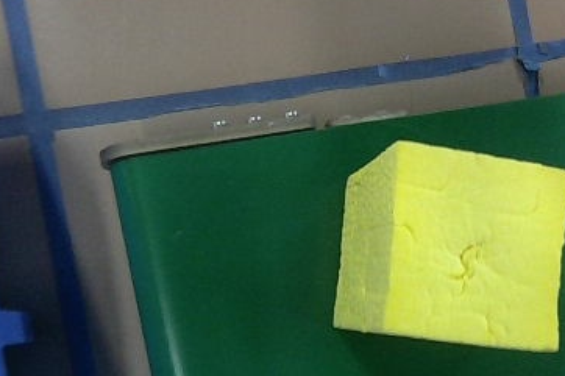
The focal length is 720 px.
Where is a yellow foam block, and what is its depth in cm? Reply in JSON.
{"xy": [451, 230], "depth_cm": 22.4}
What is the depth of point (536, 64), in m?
0.362
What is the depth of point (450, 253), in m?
0.223
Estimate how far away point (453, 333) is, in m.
0.223
